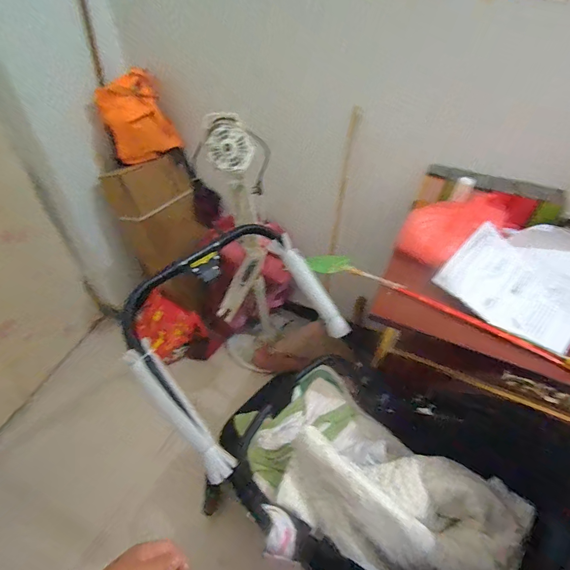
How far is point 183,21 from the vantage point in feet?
4.473

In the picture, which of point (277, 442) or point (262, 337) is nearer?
point (277, 442)

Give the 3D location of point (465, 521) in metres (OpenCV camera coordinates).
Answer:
(0.341, 0.445, 0.634)

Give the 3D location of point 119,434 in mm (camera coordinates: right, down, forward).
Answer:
(-743, 674, 1514)

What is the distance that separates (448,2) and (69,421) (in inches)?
74.06

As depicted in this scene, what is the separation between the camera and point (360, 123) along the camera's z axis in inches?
42.29

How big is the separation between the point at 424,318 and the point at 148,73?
1.233 m

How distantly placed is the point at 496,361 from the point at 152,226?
1.268m

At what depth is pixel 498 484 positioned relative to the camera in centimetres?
65.9

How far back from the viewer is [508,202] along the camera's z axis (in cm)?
87.9

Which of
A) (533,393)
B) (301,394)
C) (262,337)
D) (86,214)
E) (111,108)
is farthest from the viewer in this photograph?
(262,337)

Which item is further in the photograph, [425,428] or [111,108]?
[111,108]

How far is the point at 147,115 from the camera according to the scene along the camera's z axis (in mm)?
1201

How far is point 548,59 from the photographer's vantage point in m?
0.808

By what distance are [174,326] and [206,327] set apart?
0.433 feet

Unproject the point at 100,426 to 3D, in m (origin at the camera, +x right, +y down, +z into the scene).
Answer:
(-0.795, 0.608, 1.452)

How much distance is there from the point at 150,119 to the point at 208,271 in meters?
0.828

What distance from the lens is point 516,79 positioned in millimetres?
861

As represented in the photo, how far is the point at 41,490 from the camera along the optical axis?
1.385m

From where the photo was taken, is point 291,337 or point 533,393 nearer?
point 533,393

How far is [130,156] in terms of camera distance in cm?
125.2

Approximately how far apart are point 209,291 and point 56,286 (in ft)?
2.013

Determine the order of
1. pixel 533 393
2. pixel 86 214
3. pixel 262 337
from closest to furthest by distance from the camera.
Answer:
pixel 533 393 → pixel 86 214 → pixel 262 337
